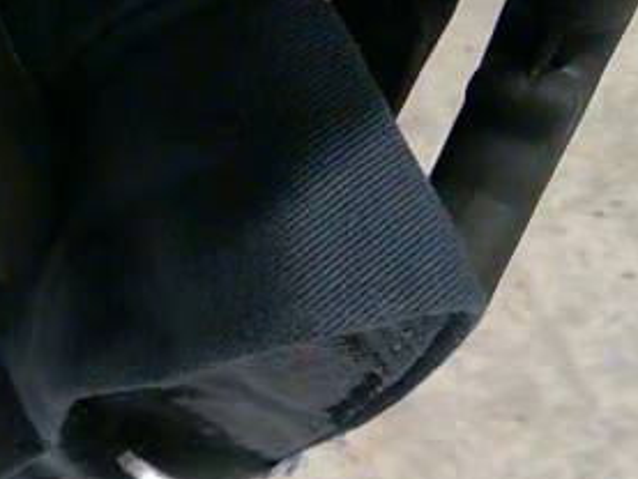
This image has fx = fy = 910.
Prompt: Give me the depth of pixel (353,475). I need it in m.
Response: approximately 0.781 m

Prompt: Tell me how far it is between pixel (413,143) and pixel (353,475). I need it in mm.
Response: approximately 281 mm

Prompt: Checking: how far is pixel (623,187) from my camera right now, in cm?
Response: approximately 72.1 cm

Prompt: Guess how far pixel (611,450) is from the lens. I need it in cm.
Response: approximately 73.6 cm

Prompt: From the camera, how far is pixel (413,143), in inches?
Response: approximately 29.5 in

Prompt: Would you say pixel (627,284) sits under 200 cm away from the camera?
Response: yes

